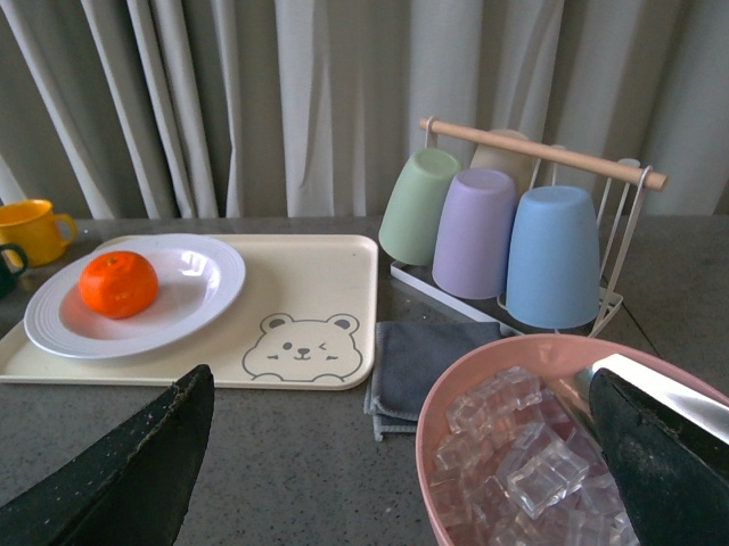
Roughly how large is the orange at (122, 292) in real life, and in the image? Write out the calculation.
Actual span ≈ 7.2 cm
Endpoints: (103, 254), (133, 314)
Apparent span = sqrt((133 - 103)^2 + (314 - 254)^2) = 67 px
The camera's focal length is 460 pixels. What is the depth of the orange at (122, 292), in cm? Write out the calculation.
Distance from the camera = focal length * actual span / apparent span = 460 * 7.2 / 67 = 49.4 cm
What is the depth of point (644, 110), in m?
0.629
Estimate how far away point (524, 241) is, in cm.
37.0
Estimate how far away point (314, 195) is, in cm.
67.4
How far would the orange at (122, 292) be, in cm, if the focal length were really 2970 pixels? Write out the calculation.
Distance from the camera = focal length * actual span / apparent span = 2970 * 7.2 / 67 = 319.2 cm
